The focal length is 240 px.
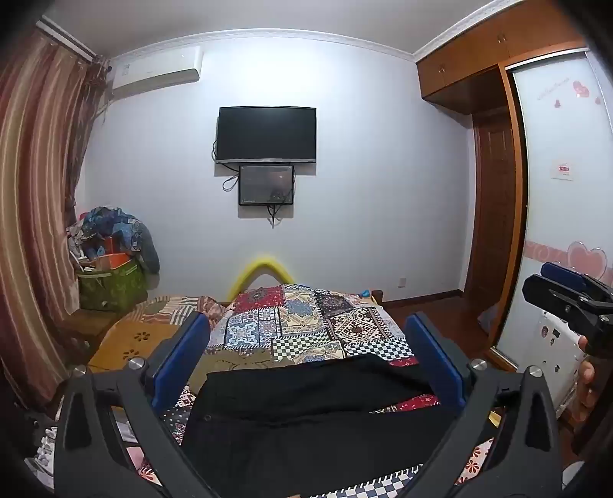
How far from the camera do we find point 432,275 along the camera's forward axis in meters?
2.20

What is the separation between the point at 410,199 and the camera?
1.96 m

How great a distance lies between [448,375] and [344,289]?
1.98m

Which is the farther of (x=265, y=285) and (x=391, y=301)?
(x=391, y=301)

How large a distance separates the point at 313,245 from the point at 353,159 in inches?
29.97

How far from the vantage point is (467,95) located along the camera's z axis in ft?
4.81

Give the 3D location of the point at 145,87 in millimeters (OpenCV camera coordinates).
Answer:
(-1411, -1395, 1317)

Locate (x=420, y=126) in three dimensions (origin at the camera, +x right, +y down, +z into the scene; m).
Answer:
(1.072, -1.149, 1.843)

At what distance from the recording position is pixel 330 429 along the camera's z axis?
372 mm

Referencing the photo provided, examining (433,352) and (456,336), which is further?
(456,336)

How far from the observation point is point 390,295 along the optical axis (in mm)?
2137

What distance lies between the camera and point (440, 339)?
9.4 centimetres

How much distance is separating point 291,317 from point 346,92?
1791 millimetres

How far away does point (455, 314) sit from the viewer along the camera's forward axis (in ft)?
6.39

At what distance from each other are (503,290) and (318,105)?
192.8 cm

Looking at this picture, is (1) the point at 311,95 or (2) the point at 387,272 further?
(2) the point at 387,272

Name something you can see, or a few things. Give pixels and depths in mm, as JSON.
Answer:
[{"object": "patchwork bed cover", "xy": [307, 326], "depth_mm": 886}, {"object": "black pants", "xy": [307, 414], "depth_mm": 414}]

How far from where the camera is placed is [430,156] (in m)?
1.92
